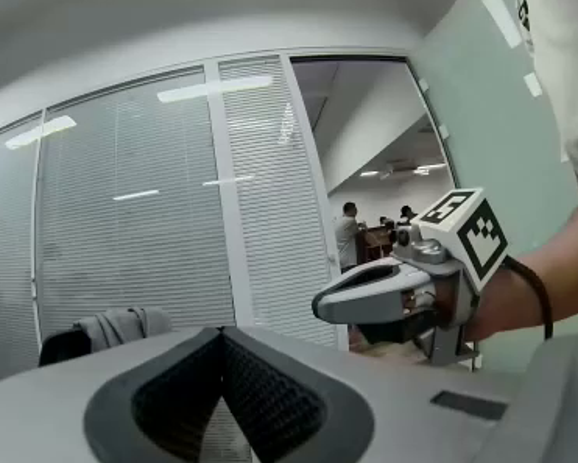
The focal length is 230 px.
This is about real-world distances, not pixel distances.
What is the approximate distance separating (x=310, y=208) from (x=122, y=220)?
104.3 cm

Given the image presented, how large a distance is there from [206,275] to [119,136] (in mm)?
998

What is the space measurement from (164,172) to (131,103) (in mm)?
562

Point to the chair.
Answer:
(66, 342)

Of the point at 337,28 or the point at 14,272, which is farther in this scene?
the point at 337,28

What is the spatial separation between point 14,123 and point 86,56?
0.819m

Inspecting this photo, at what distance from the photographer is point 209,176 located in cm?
118.6

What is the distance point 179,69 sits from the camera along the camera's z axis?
3.860 ft

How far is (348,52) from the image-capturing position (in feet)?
4.687

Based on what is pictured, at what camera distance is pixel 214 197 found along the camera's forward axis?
118.4 centimetres

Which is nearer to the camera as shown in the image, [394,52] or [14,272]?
[14,272]

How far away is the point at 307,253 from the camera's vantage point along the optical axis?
1.261 m

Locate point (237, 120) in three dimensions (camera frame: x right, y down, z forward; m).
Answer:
(-0.274, -0.642, 1.245)

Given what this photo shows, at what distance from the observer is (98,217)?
3.392ft

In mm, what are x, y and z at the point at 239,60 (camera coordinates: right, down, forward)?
(-265, -1110, 1271)

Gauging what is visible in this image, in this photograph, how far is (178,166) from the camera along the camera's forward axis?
1155 millimetres

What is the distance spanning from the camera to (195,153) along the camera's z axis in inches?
46.48
